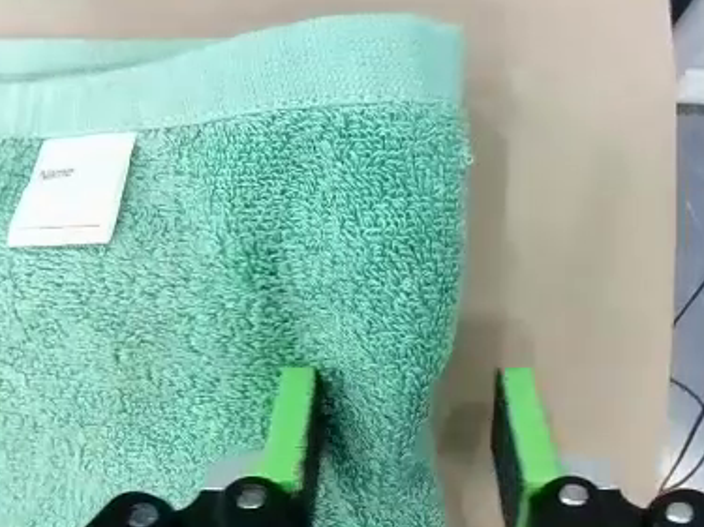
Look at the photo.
Please report how much more distance separates the camera from point column 308, row 15 than from the towel seen at column 181, row 332. I need it in centimeters. No need to be exact.
Around 3 cm.
Guess how far point column 139, row 316 is from the lens. I need it in centimeters. No need to be exact.
Around 15 cm.
If I'm looking through this camera, how far away is point column 477, row 379? I need it in centimeters. No need to be exact.
Around 17 cm.
Which is the more distant of point column 284, row 454 and point column 528, row 224?
Point column 528, row 224.
